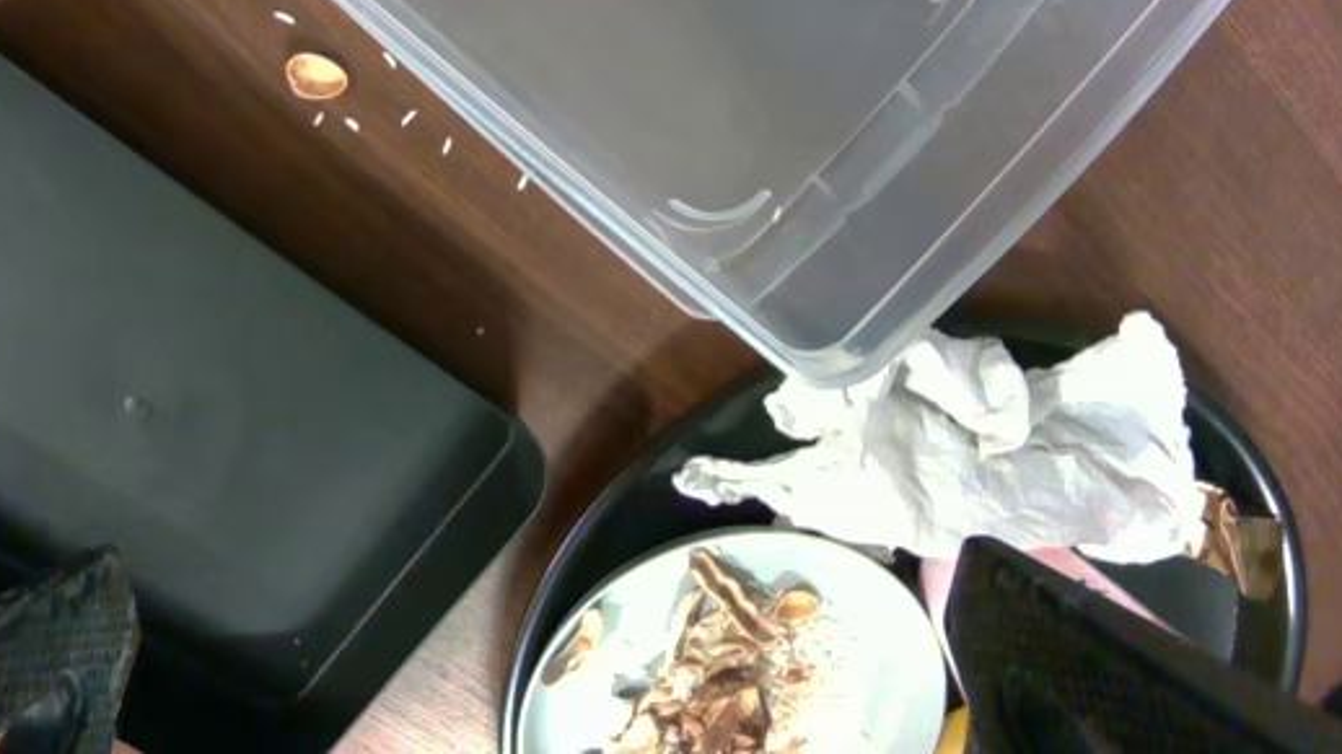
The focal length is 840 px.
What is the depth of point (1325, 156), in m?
0.346
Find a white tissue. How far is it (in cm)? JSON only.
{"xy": [970, 446], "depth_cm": 31.7}
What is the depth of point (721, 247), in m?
0.322
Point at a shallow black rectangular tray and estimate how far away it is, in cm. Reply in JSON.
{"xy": [42, 377], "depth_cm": 31.3}
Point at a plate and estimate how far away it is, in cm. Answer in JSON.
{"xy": [884, 641], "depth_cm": 36.1}
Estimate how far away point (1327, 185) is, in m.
0.349
